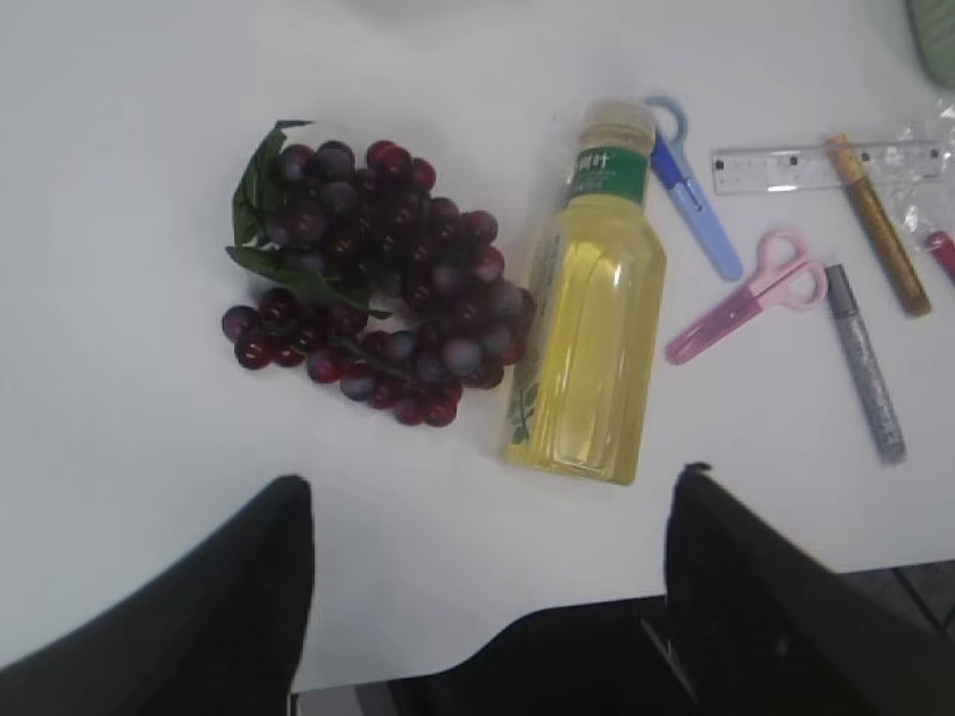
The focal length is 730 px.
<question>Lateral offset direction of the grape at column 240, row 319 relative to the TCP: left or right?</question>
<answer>I'd say left.</answer>
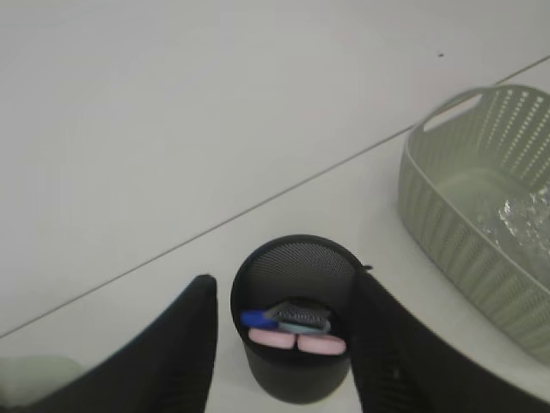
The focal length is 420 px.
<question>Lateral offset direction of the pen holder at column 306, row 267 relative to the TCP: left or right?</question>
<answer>I'd say right.</answer>
